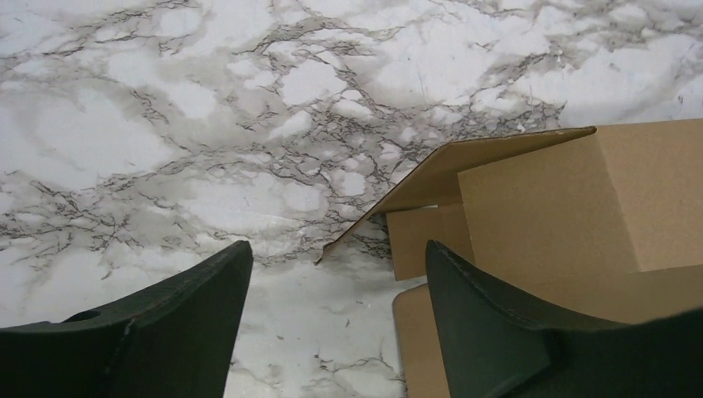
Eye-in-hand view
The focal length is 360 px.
fingertips to the box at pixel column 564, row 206, forward component along the gripper's pointing direction only? Give it in millimeters. No need to be exact. Write numbers in words.
Answer:
ten millimetres
Looking at the image, how far left or right of the fingertips is the box? Give it in millimeters. No need to be exact. Write numbers in words.
Answer:
right ninety-three millimetres
